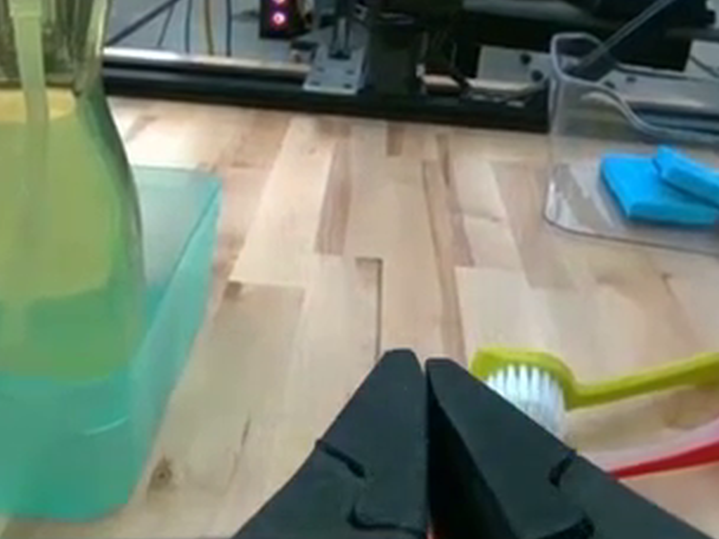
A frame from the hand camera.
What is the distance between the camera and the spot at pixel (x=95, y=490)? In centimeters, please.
29.5 centimeters from the camera.
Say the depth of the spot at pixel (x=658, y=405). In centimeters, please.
Its depth is about 38.5 centimeters.
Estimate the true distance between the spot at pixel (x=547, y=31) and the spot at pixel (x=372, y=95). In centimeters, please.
My estimate is 26.8 centimeters.
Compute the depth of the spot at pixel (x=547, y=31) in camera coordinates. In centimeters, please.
I'd say 87.8 centimeters.
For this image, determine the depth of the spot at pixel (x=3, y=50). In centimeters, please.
25.3 centimeters or so.
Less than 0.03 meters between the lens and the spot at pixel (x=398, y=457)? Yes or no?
no
